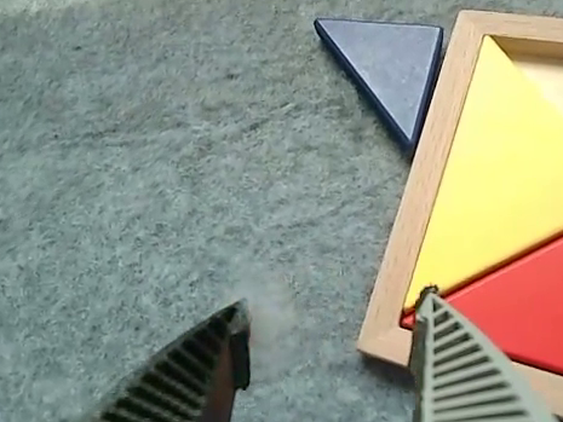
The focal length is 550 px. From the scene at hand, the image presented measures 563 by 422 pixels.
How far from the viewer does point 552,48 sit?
17.8 centimetres

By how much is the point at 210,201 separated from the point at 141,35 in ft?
0.301

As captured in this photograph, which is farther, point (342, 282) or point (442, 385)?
point (342, 282)

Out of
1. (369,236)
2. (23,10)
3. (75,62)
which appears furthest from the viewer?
(23,10)

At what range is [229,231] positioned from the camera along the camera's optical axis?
0.191 meters

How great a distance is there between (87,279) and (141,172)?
4.5 centimetres

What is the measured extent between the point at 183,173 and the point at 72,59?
0.088m

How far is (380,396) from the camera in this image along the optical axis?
15.5 cm

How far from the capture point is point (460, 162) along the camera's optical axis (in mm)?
166

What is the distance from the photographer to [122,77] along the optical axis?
0.769 ft

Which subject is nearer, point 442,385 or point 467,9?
point 442,385

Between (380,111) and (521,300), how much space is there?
7.5cm

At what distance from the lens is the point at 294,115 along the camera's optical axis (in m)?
0.202

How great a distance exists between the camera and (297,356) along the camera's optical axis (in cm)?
16.7

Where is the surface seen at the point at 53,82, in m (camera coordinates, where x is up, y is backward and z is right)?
(0.057, -0.245, -0.101)

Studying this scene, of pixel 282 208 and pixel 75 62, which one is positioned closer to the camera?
pixel 282 208

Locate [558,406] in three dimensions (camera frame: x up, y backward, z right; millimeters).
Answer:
(-49, -135, 69)

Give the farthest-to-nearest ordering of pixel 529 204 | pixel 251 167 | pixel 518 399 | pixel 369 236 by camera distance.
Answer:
pixel 251 167
pixel 369 236
pixel 529 204
pixel 518 399

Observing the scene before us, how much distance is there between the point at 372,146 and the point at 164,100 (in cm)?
8.9

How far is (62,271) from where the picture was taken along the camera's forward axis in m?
0.204

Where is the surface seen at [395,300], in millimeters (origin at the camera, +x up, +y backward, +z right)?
(-26, -156, 33)

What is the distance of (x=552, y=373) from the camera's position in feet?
0.455

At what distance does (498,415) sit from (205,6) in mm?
204
